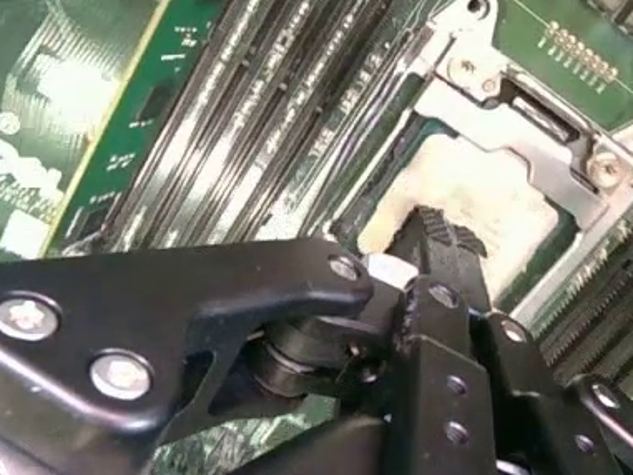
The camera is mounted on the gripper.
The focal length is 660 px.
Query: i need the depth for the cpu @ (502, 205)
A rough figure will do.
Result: 17 cm
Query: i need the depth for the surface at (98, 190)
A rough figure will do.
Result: 16 cm
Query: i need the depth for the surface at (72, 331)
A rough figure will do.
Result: 7 cm
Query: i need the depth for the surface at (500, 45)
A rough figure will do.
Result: 16 cm
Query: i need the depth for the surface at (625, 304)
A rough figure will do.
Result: 19 cm
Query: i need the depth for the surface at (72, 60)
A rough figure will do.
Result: 17 cm
